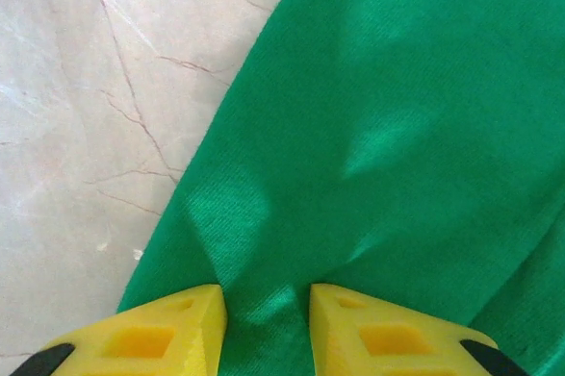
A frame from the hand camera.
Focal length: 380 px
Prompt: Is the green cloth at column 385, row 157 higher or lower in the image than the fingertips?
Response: higher

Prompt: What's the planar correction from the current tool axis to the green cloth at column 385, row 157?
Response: right by 1.1 inches, up by 1.4 inches

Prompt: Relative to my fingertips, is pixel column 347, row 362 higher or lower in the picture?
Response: lower

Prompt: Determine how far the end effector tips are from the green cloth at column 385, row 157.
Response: roughly 1.8 inches

